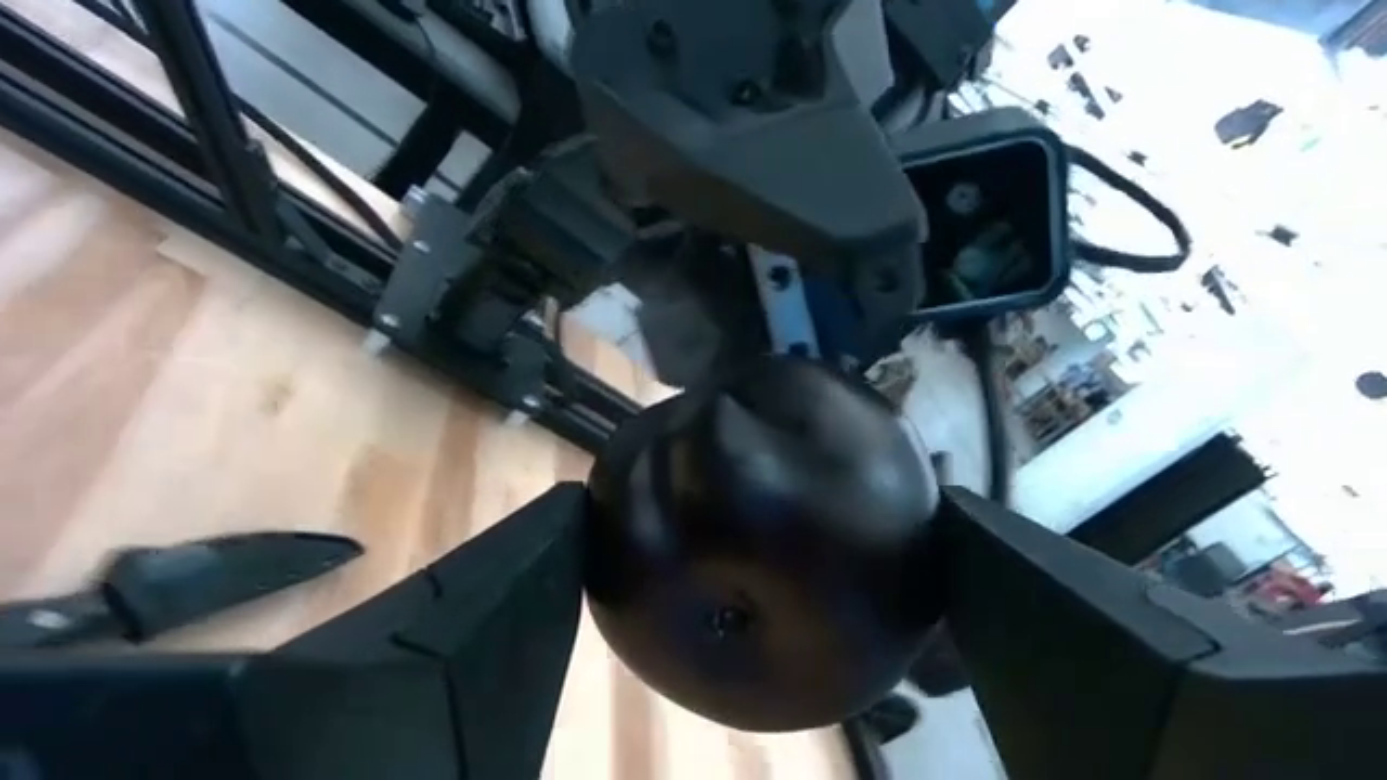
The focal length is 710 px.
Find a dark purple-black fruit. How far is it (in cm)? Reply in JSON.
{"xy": [757, 540], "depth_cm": 9.4}
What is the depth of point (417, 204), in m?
0.568
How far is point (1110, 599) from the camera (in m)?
0.069
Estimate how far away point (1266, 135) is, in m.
4.120
